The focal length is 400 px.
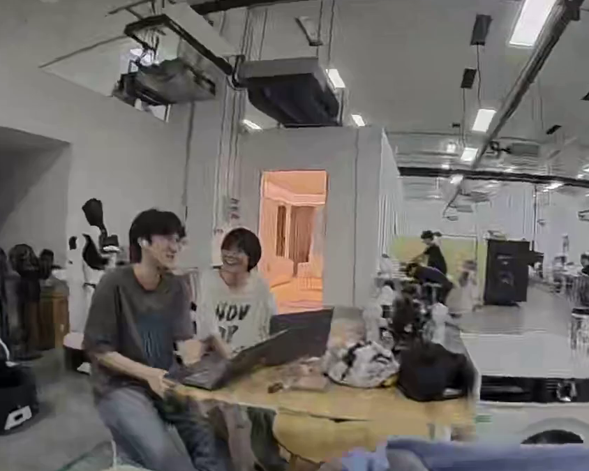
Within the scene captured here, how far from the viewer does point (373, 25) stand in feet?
20.974

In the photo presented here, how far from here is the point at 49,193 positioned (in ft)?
14.330

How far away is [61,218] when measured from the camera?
4307 mm

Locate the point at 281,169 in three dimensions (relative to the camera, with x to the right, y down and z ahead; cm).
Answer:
(-22.3, -107.5, 643.2)

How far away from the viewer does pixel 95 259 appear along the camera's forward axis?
3.400 meters

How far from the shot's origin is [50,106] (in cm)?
400.1

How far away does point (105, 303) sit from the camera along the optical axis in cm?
150.9

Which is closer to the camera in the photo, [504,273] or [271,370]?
[271,370]

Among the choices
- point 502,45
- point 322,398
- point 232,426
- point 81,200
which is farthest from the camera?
point 502,45

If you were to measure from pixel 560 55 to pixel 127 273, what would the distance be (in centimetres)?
810.3

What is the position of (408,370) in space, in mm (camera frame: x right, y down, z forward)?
(374, 449, 1232)

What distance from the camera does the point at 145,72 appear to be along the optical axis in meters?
5.066

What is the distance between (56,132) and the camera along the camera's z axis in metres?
4.118

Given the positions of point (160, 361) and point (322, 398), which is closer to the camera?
point (322, 398)

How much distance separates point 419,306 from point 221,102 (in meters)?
4.913

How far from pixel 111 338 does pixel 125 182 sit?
4.189 metres

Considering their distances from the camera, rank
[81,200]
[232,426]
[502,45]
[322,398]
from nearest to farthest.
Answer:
[322,398] < [232,426] < [81,200] < [502,45]

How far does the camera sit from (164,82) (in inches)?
205.93

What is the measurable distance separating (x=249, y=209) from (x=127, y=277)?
495.7 centimetres

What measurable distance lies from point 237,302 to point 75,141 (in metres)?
3.637

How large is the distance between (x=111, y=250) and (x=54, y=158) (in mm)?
1860

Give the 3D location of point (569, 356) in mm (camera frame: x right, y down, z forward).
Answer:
(1005, 436, 1171)

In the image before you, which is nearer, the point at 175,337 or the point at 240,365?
the point at 240,365
